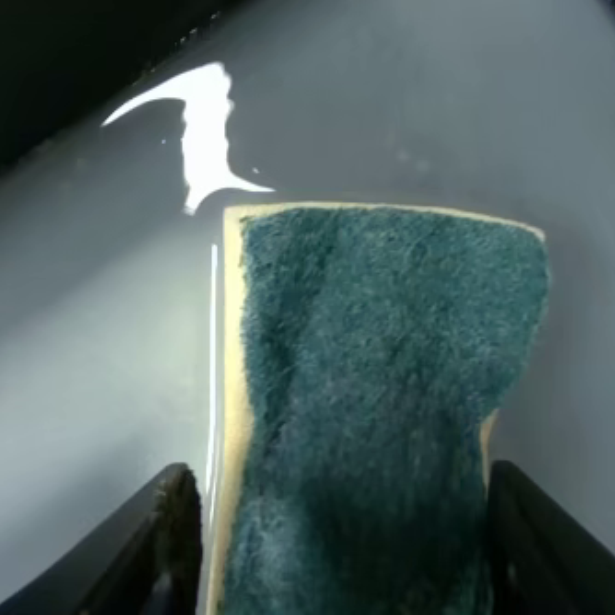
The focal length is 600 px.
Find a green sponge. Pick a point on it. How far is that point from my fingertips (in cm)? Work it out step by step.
Where the fingertips would meet: pixel (337, 497), depth ~ 9.5 cm
Green sponge: pixel (385, 302), depth ~ 9.2 cm
Forward = object depth - fingertip depth = 9.2 - 9.5 = -0.3 cm
Right of the fingertips ~ 0.7 cm
Down from the fingertips ~ -3.1 cm
Total distance = sqrt(forward**2 + right**2 + down**2) = sqrt((-0.3)**2 + 0.7**2 + (-3.1)**2) = 3.2 cm
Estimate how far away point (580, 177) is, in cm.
12.1
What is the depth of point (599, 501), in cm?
12.2
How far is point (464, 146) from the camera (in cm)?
12.0
